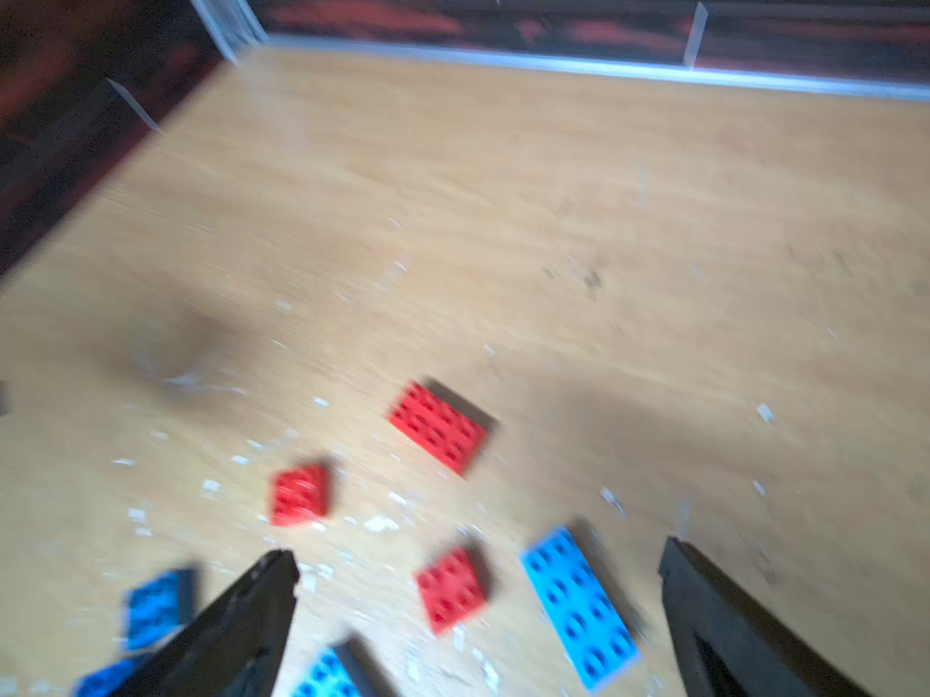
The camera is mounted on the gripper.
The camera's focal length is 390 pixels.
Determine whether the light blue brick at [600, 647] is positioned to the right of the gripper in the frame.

yes

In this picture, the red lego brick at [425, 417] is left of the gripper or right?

Left, that's it.

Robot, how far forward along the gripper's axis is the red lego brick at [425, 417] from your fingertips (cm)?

15.2 cm ahead.

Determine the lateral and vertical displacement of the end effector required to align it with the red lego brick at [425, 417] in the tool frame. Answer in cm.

Move the gripper 3.0 cm left and 6.9 cm down.

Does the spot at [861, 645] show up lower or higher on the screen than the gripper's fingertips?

In the photo, the spot at [861, 645] appears lower than the gripper's fingertips.

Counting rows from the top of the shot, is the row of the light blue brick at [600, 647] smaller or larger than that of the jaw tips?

The row number is larger for the light blue brick at [600, 647].

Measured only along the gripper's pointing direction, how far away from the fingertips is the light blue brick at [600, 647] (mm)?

46 mm more.

